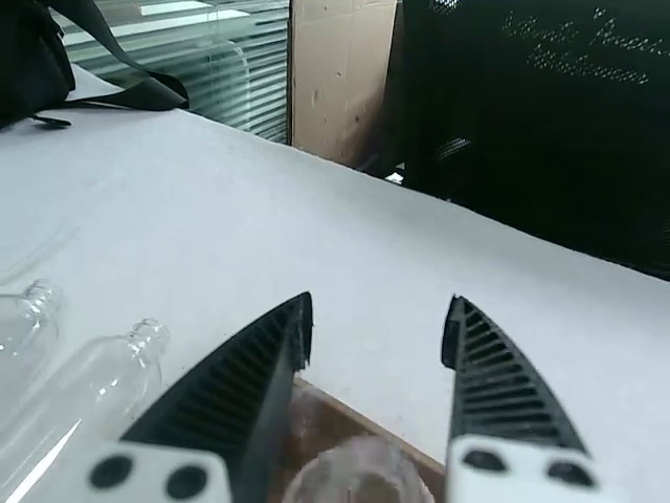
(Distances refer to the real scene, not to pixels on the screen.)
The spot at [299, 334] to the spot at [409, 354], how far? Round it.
16 cm
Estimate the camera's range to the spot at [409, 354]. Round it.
28 cm
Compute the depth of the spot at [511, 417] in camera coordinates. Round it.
9 cm
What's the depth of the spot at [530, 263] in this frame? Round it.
37 cm
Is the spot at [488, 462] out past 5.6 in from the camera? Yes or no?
No
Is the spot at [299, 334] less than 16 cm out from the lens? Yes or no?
Yes
